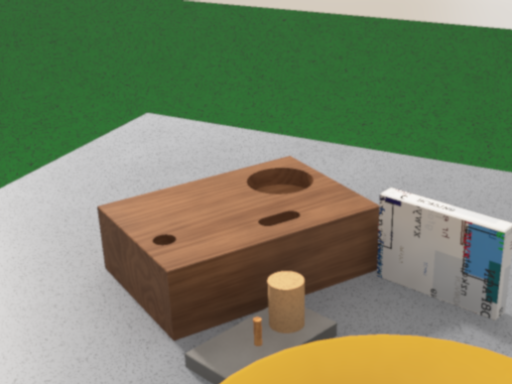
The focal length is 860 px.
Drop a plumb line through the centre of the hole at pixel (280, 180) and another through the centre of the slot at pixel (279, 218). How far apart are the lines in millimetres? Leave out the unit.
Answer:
57
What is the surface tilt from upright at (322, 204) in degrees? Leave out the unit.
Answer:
90
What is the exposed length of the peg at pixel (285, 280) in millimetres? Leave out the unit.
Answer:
28
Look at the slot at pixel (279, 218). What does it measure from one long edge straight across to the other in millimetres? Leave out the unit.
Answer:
12
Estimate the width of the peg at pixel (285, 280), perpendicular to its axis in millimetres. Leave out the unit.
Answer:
20
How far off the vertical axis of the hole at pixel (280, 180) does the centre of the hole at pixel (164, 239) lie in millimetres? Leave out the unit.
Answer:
106
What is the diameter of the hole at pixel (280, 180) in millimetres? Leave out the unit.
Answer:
44
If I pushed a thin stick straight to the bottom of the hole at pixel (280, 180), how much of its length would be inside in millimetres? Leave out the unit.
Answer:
13
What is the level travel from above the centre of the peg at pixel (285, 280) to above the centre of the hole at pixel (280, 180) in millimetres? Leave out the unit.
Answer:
117
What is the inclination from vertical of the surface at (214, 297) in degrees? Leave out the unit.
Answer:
0
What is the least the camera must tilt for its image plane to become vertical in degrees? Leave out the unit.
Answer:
24
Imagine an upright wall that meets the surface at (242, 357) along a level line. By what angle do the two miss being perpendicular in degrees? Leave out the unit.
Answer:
0
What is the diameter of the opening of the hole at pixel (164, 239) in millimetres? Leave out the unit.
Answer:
14
